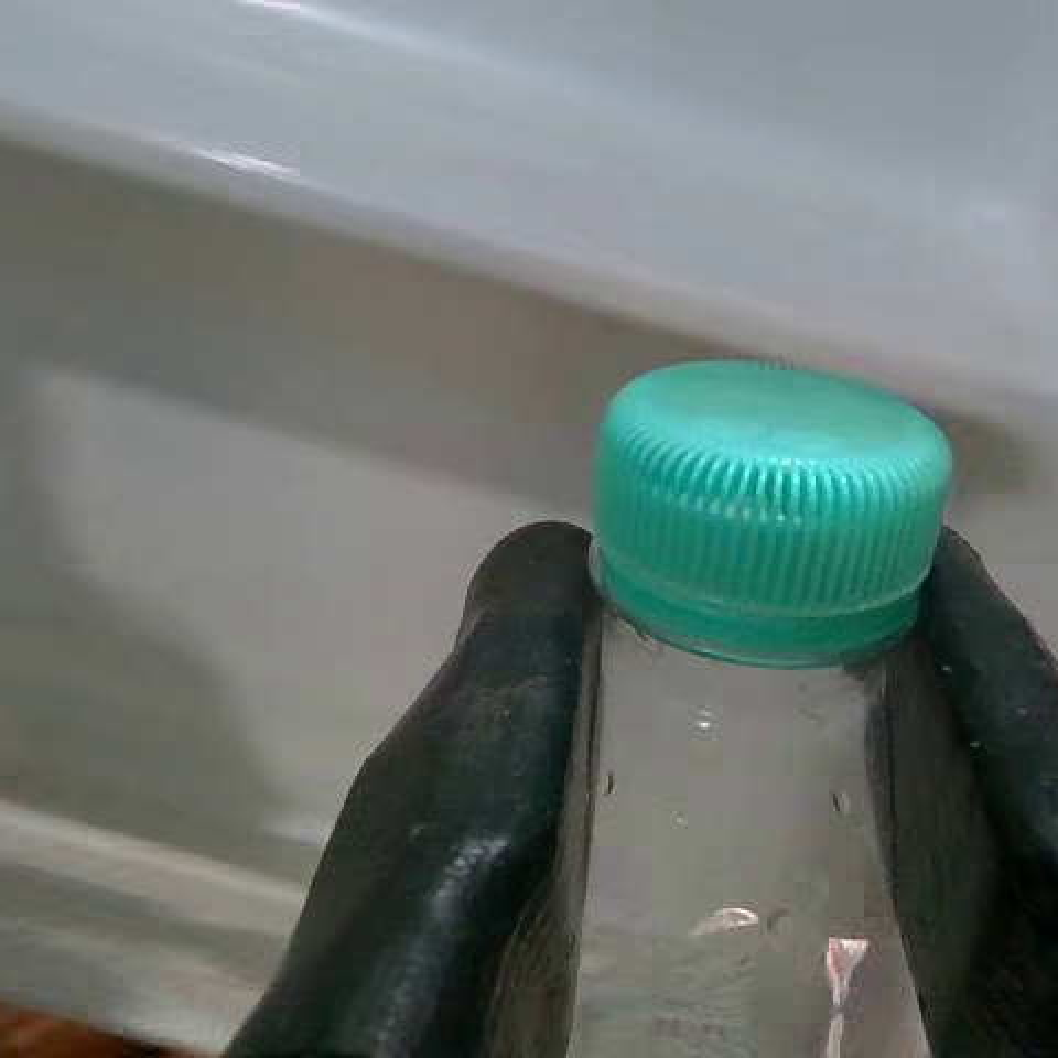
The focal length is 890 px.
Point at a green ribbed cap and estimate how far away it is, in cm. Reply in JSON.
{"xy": [768, 505], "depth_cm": 6.7}
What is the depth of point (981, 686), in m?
0.067
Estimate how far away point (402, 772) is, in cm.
6.1
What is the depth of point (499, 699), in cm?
6.4
